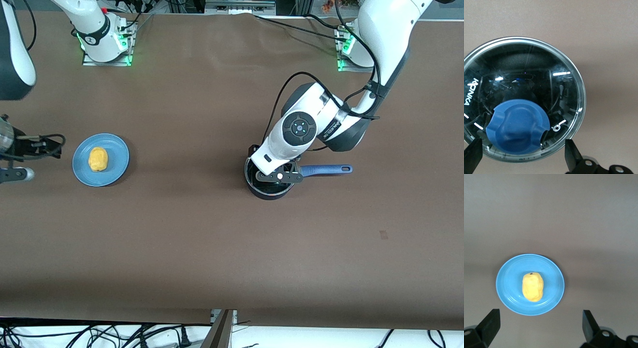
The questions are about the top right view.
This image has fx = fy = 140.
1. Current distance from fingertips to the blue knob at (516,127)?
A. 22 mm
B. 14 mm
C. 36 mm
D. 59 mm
C
